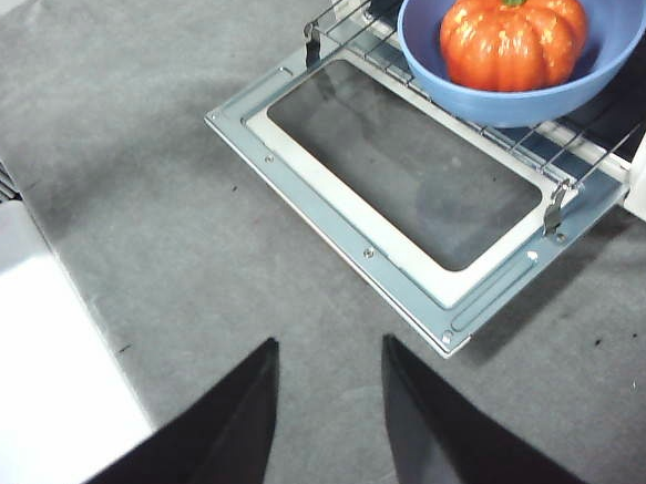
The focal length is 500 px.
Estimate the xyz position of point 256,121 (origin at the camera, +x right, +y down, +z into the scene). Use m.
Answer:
(-0.056, -0.102, 0.419)

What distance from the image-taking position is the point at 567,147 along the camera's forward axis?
13.54 inches

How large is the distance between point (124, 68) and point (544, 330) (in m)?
0.503

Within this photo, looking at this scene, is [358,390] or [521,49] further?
[358,390]

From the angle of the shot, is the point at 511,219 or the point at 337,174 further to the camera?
the point at 337,174

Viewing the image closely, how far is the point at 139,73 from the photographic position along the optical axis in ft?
1.810

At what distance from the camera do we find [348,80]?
0.482 metres

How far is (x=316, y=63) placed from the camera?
0.445 m

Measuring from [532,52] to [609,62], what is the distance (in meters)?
0.040

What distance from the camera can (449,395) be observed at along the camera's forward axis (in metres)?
0.091

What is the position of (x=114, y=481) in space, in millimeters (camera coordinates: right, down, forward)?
(-28, 32, 69)

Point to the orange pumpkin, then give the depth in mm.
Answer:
(512, 30), 274 mm

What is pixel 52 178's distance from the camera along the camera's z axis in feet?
1.621

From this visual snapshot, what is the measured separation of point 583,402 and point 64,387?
35.8 centimetres

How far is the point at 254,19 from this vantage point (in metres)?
0.559

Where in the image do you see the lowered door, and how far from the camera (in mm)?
[409, 191], 403 mm

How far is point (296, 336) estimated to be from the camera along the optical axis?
36.1 cm

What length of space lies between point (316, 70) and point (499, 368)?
295 millimetres

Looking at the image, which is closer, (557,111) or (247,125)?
(557,111)
